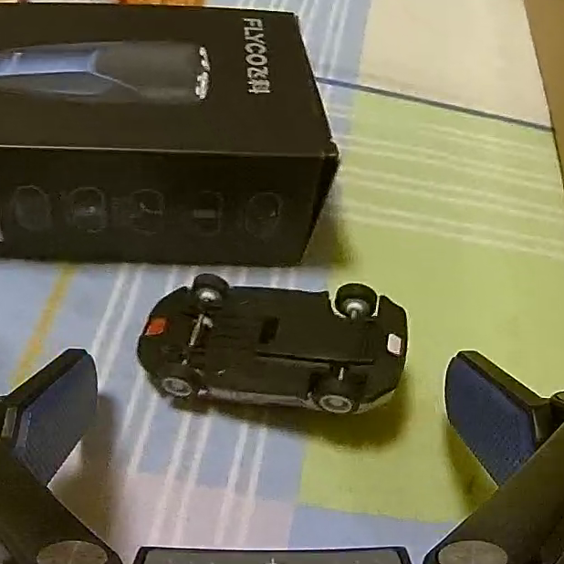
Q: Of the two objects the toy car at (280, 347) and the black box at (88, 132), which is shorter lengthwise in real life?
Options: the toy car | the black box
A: the toy car
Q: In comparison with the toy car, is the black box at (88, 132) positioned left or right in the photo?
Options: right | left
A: left
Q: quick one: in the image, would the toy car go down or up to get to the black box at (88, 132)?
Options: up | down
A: up
